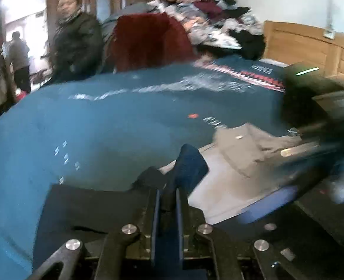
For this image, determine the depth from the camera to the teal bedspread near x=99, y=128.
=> 0.37 metres
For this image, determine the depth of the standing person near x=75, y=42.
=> 0.94 metres
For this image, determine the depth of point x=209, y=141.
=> 0.34 metres
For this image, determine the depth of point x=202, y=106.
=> 0.49 metres
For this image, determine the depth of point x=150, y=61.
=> 1.19 metres
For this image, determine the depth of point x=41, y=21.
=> 1.96 metres
